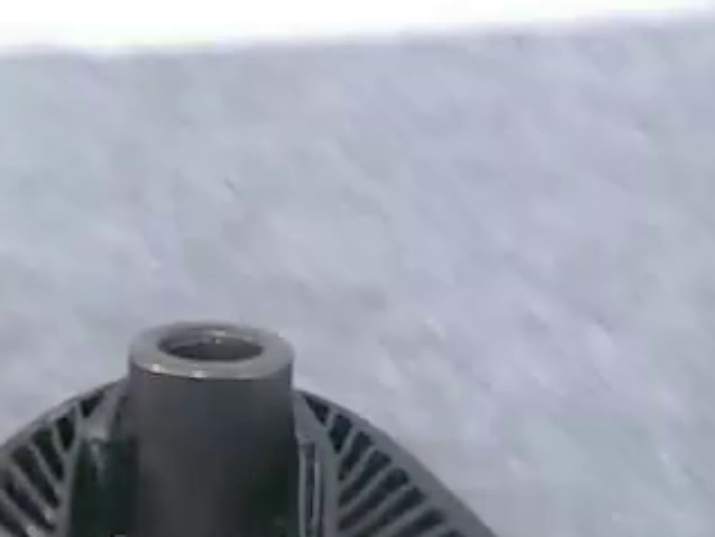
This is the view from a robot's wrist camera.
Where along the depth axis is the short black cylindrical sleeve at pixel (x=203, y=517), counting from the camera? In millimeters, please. 105 mm
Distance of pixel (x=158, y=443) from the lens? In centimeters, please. 10.4 cm
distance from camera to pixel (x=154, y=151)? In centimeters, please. 34.7 cm
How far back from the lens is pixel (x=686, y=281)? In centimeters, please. 33.8 cm
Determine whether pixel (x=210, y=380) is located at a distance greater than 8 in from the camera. no
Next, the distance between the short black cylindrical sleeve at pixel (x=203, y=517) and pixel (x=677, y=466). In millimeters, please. 204 mm
